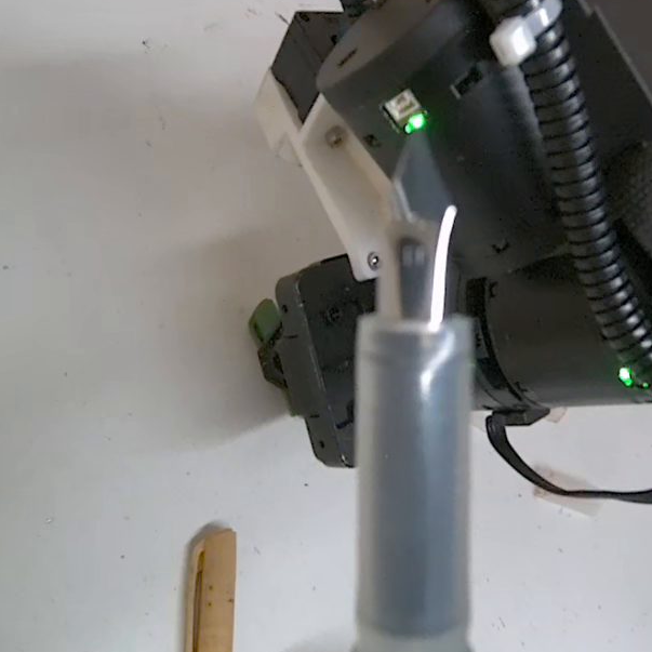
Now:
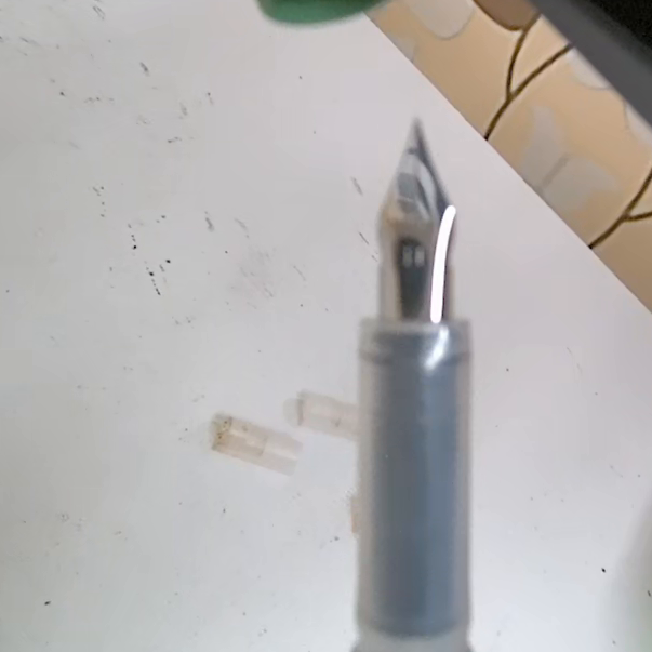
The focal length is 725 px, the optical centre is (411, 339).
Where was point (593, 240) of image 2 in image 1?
out of view
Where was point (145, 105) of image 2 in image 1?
hidden
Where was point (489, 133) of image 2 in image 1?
out of view
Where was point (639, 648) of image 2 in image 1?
out of view
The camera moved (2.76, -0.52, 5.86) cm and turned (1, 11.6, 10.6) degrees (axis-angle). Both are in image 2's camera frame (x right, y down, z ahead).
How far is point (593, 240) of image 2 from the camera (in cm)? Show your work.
Same point in image 1: out of view, so can't triangulate
Depth ≈ 65.7 cm
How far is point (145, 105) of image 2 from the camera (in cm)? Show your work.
Same point in image 1: hidden, so can't triangulate
Depth ≈ 41.0 cm
